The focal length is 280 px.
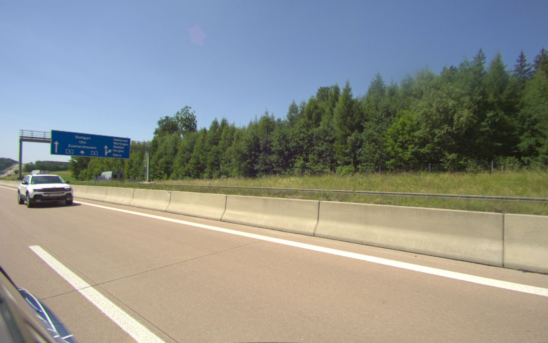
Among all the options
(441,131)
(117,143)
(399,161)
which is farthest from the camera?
(117,143)

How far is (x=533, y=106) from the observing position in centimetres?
2926

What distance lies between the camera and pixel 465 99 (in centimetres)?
2882

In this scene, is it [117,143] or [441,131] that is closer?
[441,131]

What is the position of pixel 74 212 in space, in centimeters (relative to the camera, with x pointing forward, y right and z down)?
(1168, -799, 168)

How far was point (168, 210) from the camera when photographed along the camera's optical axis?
11.2m

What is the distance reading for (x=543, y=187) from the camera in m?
20.4

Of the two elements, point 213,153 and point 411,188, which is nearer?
point 411,188

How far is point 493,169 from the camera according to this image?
25.7m

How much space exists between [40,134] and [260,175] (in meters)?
36.9

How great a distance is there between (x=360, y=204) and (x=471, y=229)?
203cm

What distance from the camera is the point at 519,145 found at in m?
27.5

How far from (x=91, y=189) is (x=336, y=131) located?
1284 inches

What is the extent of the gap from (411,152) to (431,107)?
5.13 m

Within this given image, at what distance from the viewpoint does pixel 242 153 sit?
4894 centimetres

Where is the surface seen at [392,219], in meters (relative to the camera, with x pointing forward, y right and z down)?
(5.66, 2.45, 0.95)

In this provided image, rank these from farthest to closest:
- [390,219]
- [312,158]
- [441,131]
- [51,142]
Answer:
[51,142] → [312,158] → [441,131] → [390,219]

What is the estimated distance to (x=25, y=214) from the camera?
37.3ft

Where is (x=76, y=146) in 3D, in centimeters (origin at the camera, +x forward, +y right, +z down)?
(4971, -3382, -404)

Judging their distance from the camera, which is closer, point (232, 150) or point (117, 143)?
point (232, 150)

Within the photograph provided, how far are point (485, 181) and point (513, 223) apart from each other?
76.6ft

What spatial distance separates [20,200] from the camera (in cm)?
1580

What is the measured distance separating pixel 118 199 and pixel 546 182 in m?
29.2
